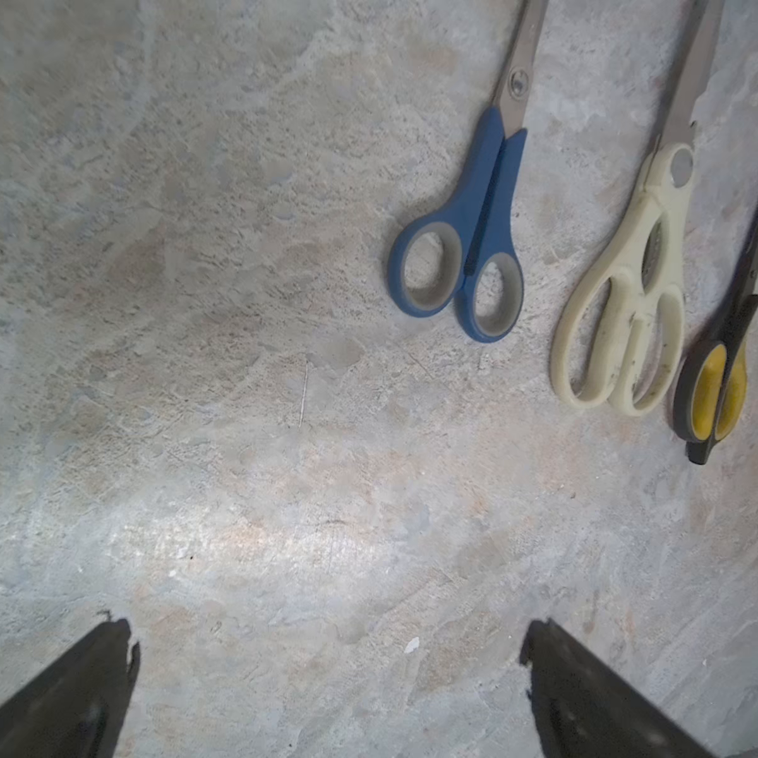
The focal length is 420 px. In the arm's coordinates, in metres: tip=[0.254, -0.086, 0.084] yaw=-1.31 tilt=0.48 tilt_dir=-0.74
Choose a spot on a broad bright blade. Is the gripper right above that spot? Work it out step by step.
Broad bright blade: at (698, 54)
Where the gripper would land: (253, 499)
Error right in the picture ≈ 0.208 m
Error up in the picture ≈ 0.170 m
Picture right, in the arm's axes = (cos(yaw), sin(yaw)) = (cos(-1.31), sin(-1.31)) = (0.258, -0.966)
Picture up, in the arm's axes = (-sin(yaw), cos(yaw)) = (0.966, 0.258)
Move = error right × picture right + error up × picture up = 0.208 × (0.258, -0.966) + 0.170 × (0.966, 0.258) = (0.218, -0.157) m
Target = tip + move = (0.254, -0.086) + (0.218, -0.157) = (0.472, -0.243) m
Length of the move = √(0.218² + (-0.157)²) = 0.269 m
Lined up (within 0.02 m)? 0.269 ≥ 0.02, so no
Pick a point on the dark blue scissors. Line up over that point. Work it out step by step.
Dark blue scissors: at (471, 219)
Where the gripper would land: (253, 499)
Error right in the picture ≈ 0.086 m
Error up in the picture ≈ 0.097 m
Picture right, in the arm's axes = (cos(yaw), sin(yaw)) = (cos(-1.31), sin(-1.31)) = (0.258, -0.966)
Picture up, in the arm's axes = (-sin(yaw), cos(yaw)) = (0.966, 0.258)
Move = error right × picture right + error up × picture up = 0.086 × (0.258, -0.966) + 0.097 × (0.966, 0.258) = (0.116, -0.058) m
Target = tip + move = (0.254, -0.086) + (0.116, -0.058) = (0.370, -0.144) m
Length of the move = √(0.116² + (-0.058)²) = 0.130 m
Lined up to begin with (within 0.02 m)? 0.130 ≥ 0.02, so no
